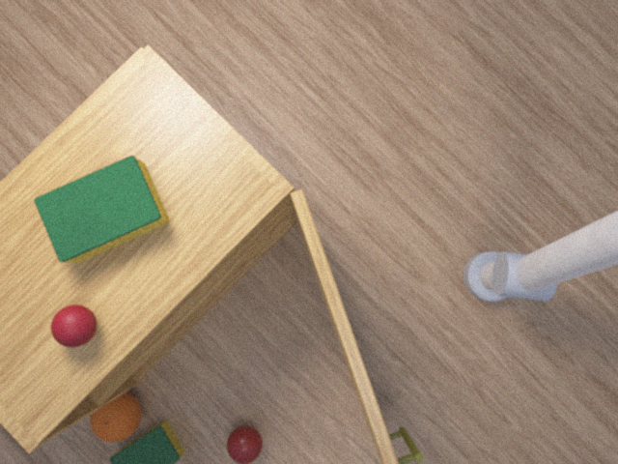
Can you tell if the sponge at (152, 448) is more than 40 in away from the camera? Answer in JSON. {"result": false}
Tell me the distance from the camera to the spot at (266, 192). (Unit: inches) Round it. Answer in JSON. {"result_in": 22}
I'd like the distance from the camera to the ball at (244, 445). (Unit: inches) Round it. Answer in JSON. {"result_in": 31}
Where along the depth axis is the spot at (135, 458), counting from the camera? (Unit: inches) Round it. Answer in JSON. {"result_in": 32}
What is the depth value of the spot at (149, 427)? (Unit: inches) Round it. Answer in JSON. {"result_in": 34}
